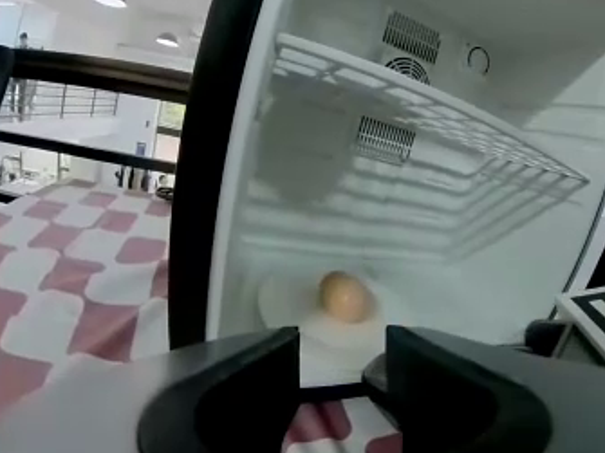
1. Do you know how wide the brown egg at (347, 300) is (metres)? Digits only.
0.046
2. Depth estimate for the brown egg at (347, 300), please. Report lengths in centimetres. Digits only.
23.1
